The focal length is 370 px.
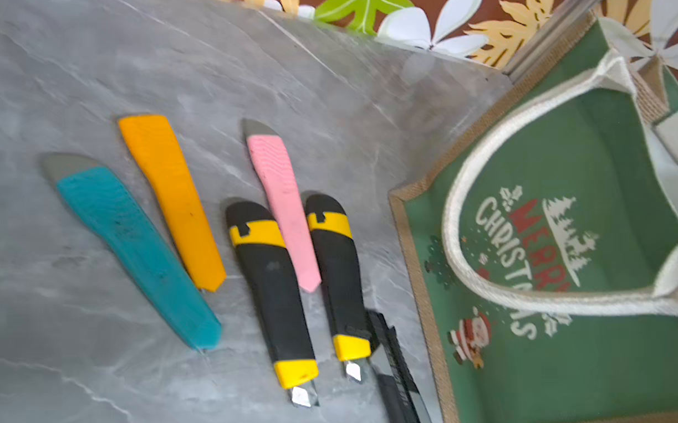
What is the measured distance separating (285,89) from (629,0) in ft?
1.959

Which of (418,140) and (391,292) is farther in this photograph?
(418,140)

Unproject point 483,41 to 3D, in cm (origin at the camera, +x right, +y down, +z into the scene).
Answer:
(26.6, -28.7, 67.7)

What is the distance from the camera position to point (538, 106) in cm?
24.5

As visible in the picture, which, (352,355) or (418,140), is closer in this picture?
(352,355)

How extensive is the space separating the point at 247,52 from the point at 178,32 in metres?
0.065

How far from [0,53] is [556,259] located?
42.8 cm

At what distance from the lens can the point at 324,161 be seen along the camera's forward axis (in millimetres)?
400

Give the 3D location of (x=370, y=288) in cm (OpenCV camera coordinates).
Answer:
(3.1, 6.9, 35.0)

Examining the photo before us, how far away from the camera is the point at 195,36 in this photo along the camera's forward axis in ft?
1.314

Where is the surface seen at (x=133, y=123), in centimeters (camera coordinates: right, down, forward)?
(-15.3, -6.1, 30.8)

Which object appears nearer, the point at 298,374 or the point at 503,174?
the point at 298,374

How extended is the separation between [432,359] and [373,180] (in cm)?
18.8

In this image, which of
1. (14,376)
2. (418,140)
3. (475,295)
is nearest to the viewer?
(14,376)

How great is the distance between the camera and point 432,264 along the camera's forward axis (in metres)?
0.374

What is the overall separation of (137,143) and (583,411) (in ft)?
1.198

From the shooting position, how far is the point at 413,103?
1.717 feet

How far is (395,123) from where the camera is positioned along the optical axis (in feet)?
1.583

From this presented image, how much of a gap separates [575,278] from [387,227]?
19.3 cm

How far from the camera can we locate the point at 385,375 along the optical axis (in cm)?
30.0

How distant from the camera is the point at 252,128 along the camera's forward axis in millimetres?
376

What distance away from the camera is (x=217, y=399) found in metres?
0.252

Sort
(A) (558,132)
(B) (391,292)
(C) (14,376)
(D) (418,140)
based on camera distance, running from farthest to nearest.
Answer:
(D) (418,140)
(B) (391,292)
(A) (558,132)
(C) (14,376)
